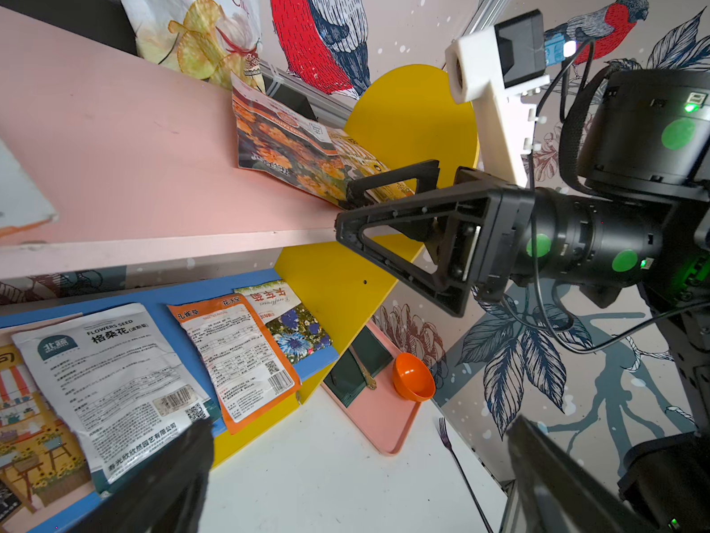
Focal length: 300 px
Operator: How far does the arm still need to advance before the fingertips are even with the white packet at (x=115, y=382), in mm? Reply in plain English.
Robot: The gripper's remaining advance to be level with the white packet at (x=115, y=382) is 148 mm.
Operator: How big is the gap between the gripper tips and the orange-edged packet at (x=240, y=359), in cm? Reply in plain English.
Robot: The Euclidean distance from the gripper fingertips to the orange-edged packet at (x=240, y=359) is 34.6 cm.
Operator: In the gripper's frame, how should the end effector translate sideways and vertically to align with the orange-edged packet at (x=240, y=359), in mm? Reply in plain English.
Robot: To line the gripper up with the orange-edged packet at (x=240, y=359) in its own frame, it should move 158 mm left and 200 mm down.
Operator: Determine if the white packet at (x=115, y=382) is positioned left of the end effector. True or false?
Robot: true
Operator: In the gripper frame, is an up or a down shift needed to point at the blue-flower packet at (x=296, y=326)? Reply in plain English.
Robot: In the tool frame, the vertical direction toward the blue-flower packet at (x=296, y=326) is down.
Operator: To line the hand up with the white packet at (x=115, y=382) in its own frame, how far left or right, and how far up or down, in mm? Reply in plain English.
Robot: To line the gripper up with the white packet at (x=115, y=382) in its own frame, it should move 239 mm left and 145 mm down.
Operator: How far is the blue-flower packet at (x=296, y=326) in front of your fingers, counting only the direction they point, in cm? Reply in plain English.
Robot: Only counting the approach direction, the blue-flower packet at (x=296, y=326) is forward of the fingertip plane by 32.6 cm.
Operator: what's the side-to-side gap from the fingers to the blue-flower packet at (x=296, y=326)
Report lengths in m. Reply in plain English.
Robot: Compared with the fingertips, the blue-flower packet at (x=296, y=326) sits off to the side by 0.105 m left.
